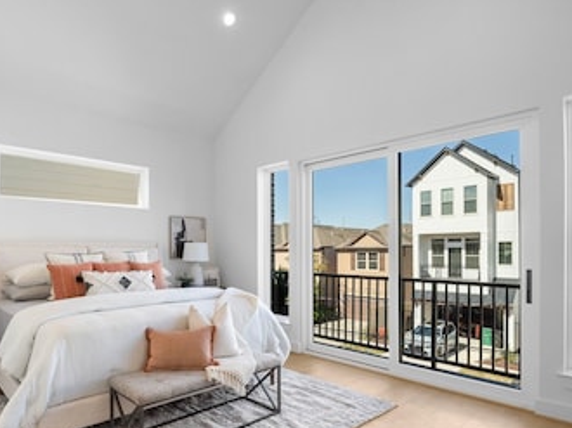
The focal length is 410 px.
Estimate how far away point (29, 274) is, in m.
3.629
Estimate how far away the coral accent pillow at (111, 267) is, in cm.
387.5
